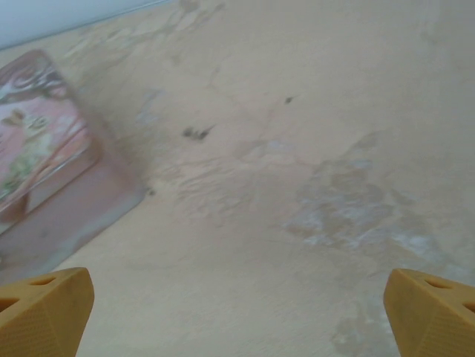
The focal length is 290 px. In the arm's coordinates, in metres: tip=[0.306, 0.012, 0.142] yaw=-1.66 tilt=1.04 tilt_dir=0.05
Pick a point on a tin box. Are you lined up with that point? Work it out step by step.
Tin box: pixel (37, 141)
Spot straight below the gripper: (284, 326)
Offset right in the picture ≈ -0.165 m
Offset up in the picture ≈ 0.120 m
Picture right, in the arm's axes = (cos(yaw), sin(yaw)) = (cos(-1.66), sin(-1.66)) = (-0.089, -0.996)
Picture up, in the arm's axes = (-sin(yaw), cos(yaw)) = (0.996, -0.089)
Move = offset right * picture right + offset up * picture up = -0.165 * (-0.089, -0.996) + 0.120 * (0.996, -0.089) = (0.134, 0.154) m
Goal = tip + move = (0.306, 0.012) + (0.134, 0.154) = (0.440, 0.166) m
Length of the move = sqrt(0.134^2 + 0.154^2) = 0.204 m
Lined up (within 0.02 m)? 0.204 >= 0.02, so no
